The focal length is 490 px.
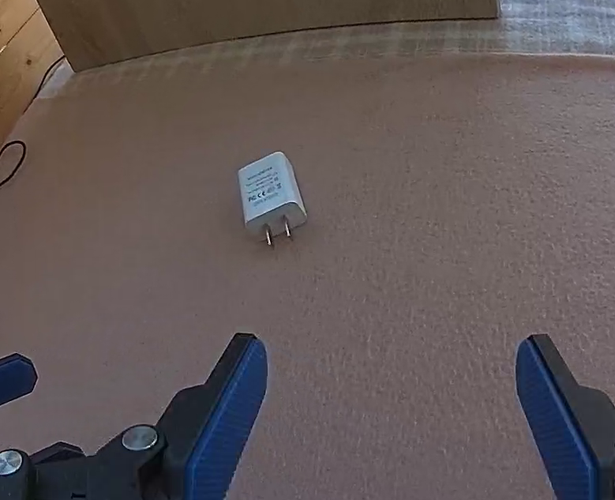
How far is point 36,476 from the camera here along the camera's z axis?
0.246 ft

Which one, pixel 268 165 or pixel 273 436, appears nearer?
pixel 273 436

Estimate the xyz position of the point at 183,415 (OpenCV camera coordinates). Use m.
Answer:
(-0.025, 0.032, 0.089)

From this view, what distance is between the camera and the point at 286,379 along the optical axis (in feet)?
0.85

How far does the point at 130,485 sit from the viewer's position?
69 millimetres

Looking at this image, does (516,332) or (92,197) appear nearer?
(516,332)

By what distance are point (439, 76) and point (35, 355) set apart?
38.6 cm

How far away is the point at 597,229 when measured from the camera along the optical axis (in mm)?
228

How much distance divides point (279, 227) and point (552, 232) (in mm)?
163

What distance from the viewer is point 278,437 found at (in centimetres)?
24.6

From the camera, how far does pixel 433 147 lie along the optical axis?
29.7 cm

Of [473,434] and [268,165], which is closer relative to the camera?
[473,434]

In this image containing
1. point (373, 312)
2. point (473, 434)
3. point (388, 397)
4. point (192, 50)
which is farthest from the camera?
point (192, 50)

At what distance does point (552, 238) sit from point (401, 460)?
0.14m

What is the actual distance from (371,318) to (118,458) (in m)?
0.20

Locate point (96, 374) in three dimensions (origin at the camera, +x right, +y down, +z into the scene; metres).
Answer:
(-0.152, 0.088, 0.317)

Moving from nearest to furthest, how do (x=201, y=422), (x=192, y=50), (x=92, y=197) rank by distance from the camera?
(x=201, y=422), (x=92, y=197), (x=192, y=50)

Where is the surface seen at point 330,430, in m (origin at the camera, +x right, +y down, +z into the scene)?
(0.009, 0.092, 0.238)

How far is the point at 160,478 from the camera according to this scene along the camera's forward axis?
75 millimetres

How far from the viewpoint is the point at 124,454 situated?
76 mm

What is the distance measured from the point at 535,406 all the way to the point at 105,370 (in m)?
0.30

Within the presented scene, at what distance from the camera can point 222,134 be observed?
386mm

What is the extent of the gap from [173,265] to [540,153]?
254 millimetres
